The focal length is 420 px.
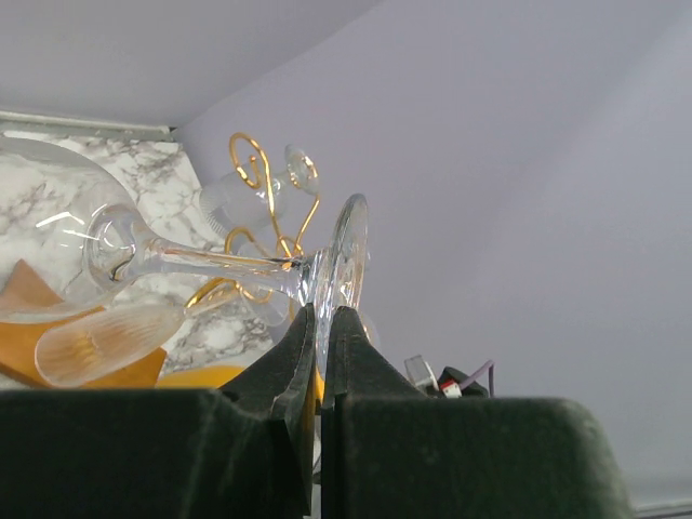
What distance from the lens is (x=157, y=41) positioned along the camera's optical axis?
1.802ft

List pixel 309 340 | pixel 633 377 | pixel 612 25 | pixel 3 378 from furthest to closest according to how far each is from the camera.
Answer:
pixel 633 377 > pixel 612 25 > pixel 3 378 > pixel 309 340

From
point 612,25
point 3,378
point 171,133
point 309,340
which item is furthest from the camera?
point 171,133

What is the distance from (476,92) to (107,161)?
1.981ft

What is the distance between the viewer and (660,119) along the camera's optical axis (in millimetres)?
627

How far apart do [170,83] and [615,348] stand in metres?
0.873

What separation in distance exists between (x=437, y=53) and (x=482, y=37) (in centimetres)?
7.4

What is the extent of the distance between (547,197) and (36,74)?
74.6 centimetres

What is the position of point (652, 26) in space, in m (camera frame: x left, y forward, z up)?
(-0.437, 0.604, 0.343)

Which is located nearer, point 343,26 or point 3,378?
point 3,378

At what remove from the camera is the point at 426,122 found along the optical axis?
0.732 meters

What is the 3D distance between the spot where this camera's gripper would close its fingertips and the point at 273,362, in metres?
0.057

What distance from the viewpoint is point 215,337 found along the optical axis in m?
0.737

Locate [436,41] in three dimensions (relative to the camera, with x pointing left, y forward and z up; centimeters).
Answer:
(-14.5, 69.7, 37.0)

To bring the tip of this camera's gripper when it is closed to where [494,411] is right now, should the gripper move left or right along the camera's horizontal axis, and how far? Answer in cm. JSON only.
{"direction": "right", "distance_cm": 1.8}

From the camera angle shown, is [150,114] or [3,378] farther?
[150,114]

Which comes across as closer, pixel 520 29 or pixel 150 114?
pixel 520 29

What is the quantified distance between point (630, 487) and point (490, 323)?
40.1cm

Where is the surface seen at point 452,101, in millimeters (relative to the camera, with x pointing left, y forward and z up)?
(-175, 711, 276)

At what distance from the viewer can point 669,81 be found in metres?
0.613

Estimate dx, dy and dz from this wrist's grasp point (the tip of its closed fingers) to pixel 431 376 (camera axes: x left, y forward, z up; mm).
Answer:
(-105, 355, -115)

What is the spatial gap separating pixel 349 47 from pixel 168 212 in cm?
43.2

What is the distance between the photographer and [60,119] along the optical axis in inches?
23.87

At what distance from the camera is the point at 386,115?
29.52 inches

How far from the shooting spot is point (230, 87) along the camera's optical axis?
0.790 meters

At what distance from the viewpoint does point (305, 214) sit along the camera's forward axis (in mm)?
837

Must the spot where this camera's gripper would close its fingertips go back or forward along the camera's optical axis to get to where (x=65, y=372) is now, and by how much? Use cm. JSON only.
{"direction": "forward", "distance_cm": 18.8}
